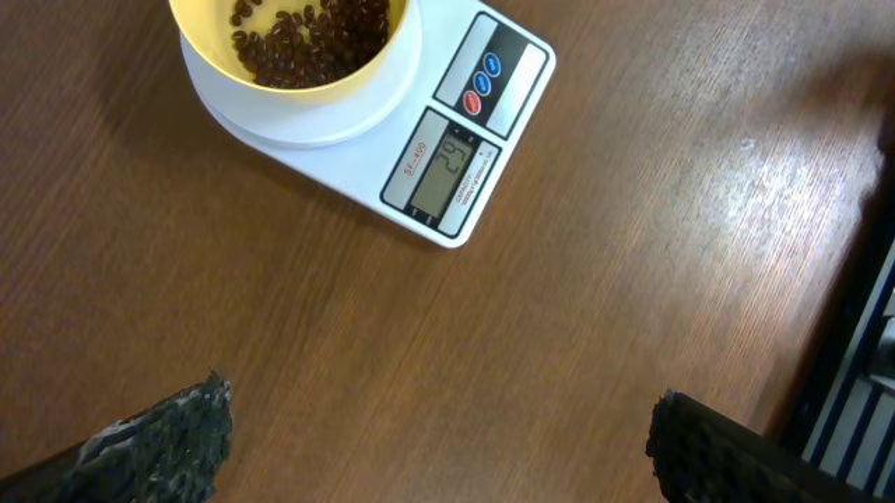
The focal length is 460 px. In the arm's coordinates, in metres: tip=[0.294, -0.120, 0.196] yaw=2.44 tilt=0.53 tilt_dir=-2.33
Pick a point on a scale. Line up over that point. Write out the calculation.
Scale: pixel (409, 146)
Going straight down, the gripper lands at: (436, 327)
Offset right in the image ≈ -0.019 m
Offset up in the image ≈ 0.115 m
Image right, in the arm's axes = (cos(yaw), sin(yaw)) = (cos(2.44), sin(2.44)) = (-0.764, 0.645)
Image up, in the arm's axes = (-sin(yaw), cos(yaw)) = (-0.645, -0.764)
Move = offset right · image right + offset up · image up = -0.019 · (-0.764, 0.645) + 0.115 · (-0.645, -0.764) = (-0.060, -0.100) m
New position = tip + move = (0.294, -0.120) + (-0.060, -0.100) = (0.234, -0.220) m
Distance to move = √((-0.060)² + (-0.100)²) = 0.117 m
Already lined up (within 0.02 m)? 0.117 ≥ 0.02, so no
